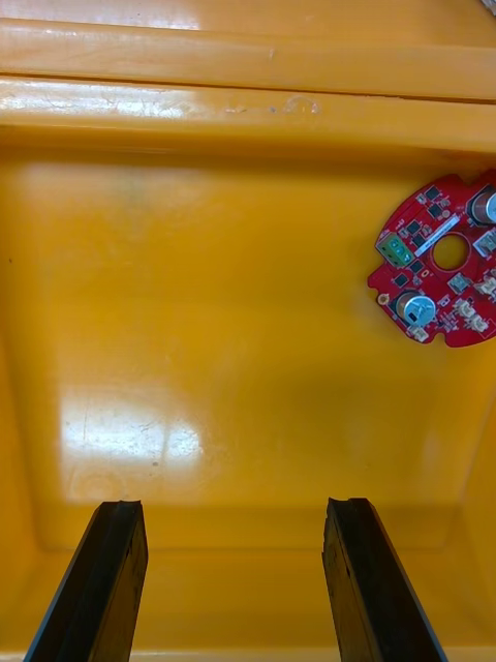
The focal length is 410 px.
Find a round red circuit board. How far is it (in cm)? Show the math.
Pixel: (440, 263)
Opposite edges: (431, 182), (431, 339)
Span in pixels = 339 - 182 = 157 px
Physical span ≈ 8.4 cm
Distance from the camera = focal length * physical span / span in pixels = 410 * 8.4 / 157 = 21.9 cm
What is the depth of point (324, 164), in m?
0.205
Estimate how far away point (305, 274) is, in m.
0.225
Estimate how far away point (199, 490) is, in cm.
27.5
